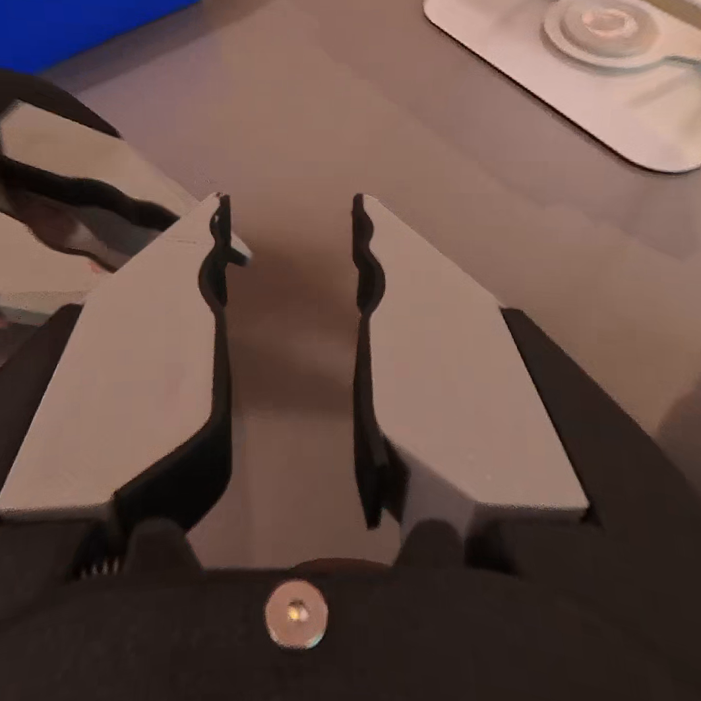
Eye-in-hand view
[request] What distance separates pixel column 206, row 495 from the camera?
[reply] 7.7 cm
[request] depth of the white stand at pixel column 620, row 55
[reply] 34.8 cm
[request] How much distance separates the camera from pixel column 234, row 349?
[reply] 26.5 cm
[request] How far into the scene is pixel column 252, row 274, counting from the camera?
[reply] 28.2 cm
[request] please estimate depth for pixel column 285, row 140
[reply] 32.1 cm
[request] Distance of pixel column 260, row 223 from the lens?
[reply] 29.5 cm
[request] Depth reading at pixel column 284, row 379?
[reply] 26.0 cm
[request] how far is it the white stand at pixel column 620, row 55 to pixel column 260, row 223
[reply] 27.1 cm
